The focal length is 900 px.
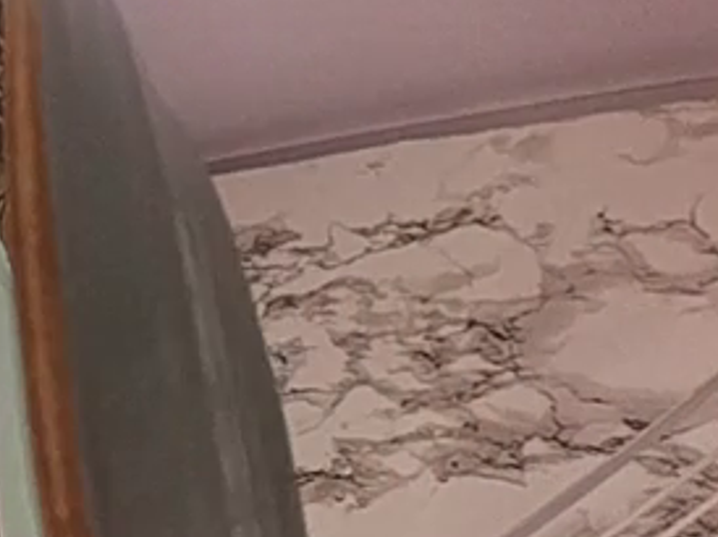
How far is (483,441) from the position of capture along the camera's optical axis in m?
0.446

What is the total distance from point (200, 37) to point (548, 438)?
34.1 centimetres

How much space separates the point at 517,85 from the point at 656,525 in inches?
11.20

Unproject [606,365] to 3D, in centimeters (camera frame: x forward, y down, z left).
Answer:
(43.3, 4.7, -12.2)

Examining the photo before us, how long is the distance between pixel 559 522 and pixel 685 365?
0.309ft

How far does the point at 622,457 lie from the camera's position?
0.400 m

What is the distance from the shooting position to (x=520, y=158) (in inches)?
20.84

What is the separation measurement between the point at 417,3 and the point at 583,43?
0.099m

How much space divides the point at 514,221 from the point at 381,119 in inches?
5.92

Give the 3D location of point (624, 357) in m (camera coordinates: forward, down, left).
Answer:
(0.430, 0.043, -0.131)

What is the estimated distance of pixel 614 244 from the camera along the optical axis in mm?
465

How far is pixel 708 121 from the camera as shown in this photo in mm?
473

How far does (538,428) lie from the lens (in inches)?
17.08

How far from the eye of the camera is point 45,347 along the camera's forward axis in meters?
0.055

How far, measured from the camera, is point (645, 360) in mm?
424

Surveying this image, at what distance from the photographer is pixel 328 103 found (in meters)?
0.611

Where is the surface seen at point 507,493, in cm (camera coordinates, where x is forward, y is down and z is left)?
(42.5, 10.8, -7.3)

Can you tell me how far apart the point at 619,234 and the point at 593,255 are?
0.018 metres
